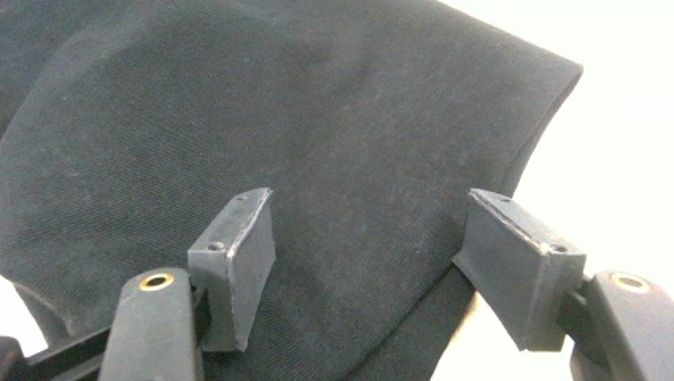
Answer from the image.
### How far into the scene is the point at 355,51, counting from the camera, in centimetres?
18

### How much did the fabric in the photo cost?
Can't tell from the photo

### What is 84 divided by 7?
12

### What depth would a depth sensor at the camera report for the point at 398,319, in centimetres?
11

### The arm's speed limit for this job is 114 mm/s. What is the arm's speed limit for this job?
114 mm/s

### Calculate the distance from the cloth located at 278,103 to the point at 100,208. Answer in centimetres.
9

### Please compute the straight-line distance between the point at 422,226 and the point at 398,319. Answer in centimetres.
4

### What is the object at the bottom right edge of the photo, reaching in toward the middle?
A gripper finger

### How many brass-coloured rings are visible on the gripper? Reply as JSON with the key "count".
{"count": 2}

